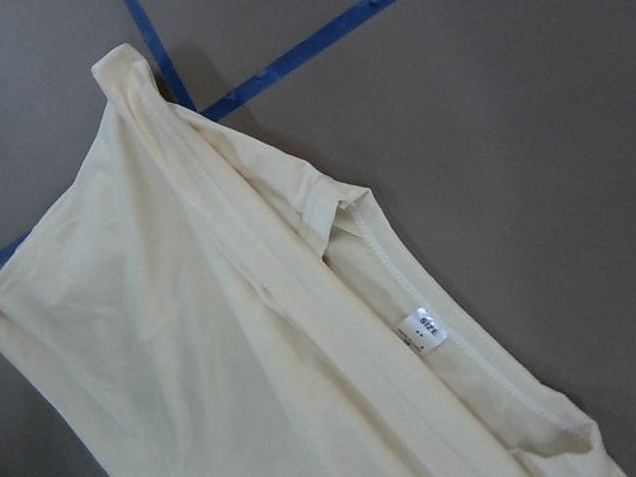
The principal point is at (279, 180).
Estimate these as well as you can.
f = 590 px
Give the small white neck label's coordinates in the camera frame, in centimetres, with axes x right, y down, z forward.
7.2, 7.7, 30.1
